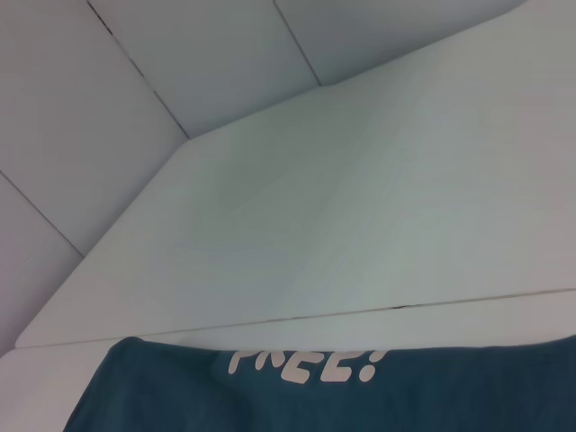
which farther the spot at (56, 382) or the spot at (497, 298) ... the spot at (56, 382)
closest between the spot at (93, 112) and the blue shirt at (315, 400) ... the blue shirt at (315, 400)
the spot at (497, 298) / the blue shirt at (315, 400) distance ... 16.2 centimetres
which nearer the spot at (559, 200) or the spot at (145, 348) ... the spot at (559, 200)
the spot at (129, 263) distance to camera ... 89.4 centimetres
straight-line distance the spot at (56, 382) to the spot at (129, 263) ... 23.4 centimetres
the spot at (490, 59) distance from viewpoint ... 74.1 centimetres
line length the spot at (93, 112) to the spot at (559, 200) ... 92.5 centimetres
